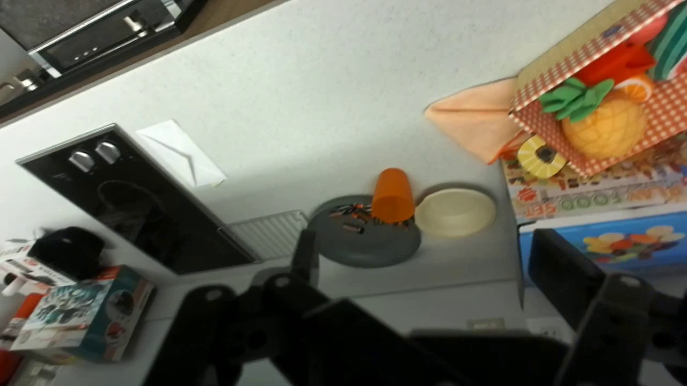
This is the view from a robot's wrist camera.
Question: How far does the camera sit from the cooktop at pixel (x=134, y=199)? Roughly is fine. Tell me briefly.
Answer: About 89 centimetres from the camera.

Question: How far away from the viewer does the point at (x=375, y=286) sit? Roughly is fine. Tell me briefly.
Answer: 90 centimetres from the camera.

Question: Of the two, the point at (x=35, y=50) and the point at (x=137, y=74), which one is farther back? Tell me briefly.
Answer: The point at (x=35, y=50) is more distant.

Question: What distance is there between the point at (x=589, y=93) and the cooktop at pixel (x=134, y=199)? Roughly is fine. Tell me briefly.
Answer: ~88 centimetres

Question: Estimate depth: the point at (x=40, y=310). Roughly is fine. Tell me briefly.
Answer: 114 centimetres.

Question: I want to know how far the point at (x=250, y=193) is from the point at (x=230, y=216). Roughly is fine. Tell me briefly.
Answer: roughly 11 centimetres

